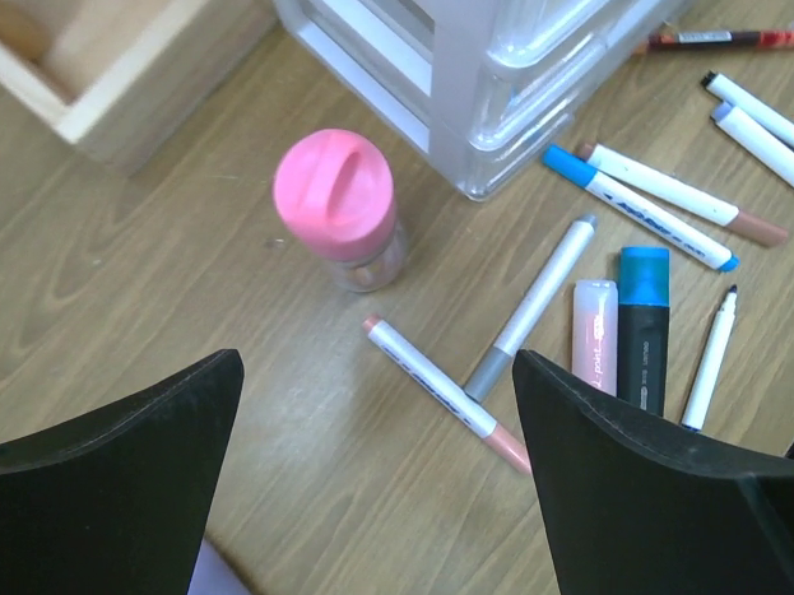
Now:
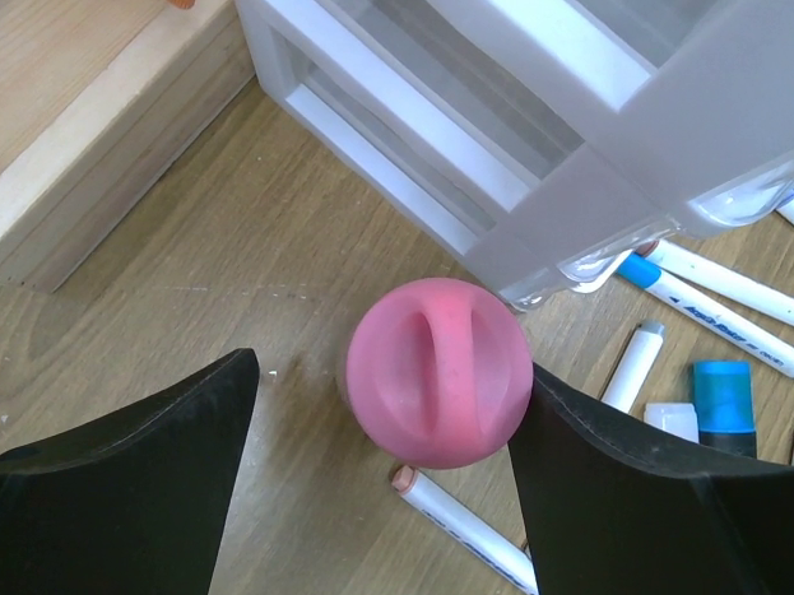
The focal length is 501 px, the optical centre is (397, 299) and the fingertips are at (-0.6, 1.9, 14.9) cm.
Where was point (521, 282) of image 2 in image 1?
[461, 166]
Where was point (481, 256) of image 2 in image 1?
[434, 149]
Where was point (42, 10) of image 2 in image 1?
out of view
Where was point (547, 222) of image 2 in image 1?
[447, 97]
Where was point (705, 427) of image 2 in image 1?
[625, 301]
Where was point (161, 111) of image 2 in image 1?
[204, 39]
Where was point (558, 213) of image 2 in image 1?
[448, 86]
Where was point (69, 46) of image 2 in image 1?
out of view
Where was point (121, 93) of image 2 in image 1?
[175, 22]
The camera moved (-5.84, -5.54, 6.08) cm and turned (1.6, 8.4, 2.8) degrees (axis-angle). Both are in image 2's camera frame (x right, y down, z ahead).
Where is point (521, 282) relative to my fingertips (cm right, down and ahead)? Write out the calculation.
In image 1: (461, 166)
Lens distortion: small
With the camera's turn undone = (461, 166) rotated by (-1.6, -8.4, -2.8) degrees = (381, 181)
Disparity in x = 381 − 521 = -140 px
Pixels from centre = 381 − 397 = -16 px
Depth = (focal length × move right − pixels from centre × move ahead) / disparity = (501 × (-5.84) − (-16) × 6.08) / (-140) = (-2925.84 − (-97.28)) / (-140) = -2828.56 / (-140) = 20.2 cm
Right of the camera = (x − centre x) × depth / focal length = (521 − 397) × 20.2 / 501 = 5.0 cm
Down from the camera = (y − centre y) × depth / focal length = (282 − 299) × 20.2 / 501 = -0.7 cm
Offset = (right, down, depth) − fingertips = (5.0, -0.7, 20.2) − (-0.6, 1.9, 14.9) = (5.6, -2.6, 5.3) cm
Is that point where the fingertips would close? no
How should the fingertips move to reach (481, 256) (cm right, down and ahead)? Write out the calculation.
In image 1: (434, 149)
Lens distortion: small
With the camera's turn undone = (434, 149) rotated by (-1.6, -8.4, -2.8) degrees = (353, 164)
Disparity in x = 353 − 481 = -128 px
Pixels from centre = 353 − 397 = -44 px
Depth = (focal length × move right − pixels from centre × move ahead) / disparity = (501 × (-5.84) − (-44) × 6.08) / (-128) = (-2925.84 − (-267.52)) / (-128) = -2658.32 / (-128) = 20.8 cm
Right of the camera = (x − centre x) × depth / focal length = (481 − 397) × 20.8 / 501 = 3.5 cm
Down from the camera = (y − centre y) × depth / focal length = (256 − 299) × 20.8 / 501 = -1.8 cm
Offset = (right, down, depth) − fingertips = (3.5, -1.8, 20.8) − (-0.6, 1.9, 14.9) = (4.1, -3.7, 5.9) cm
Is that point where the fingertips would close? no
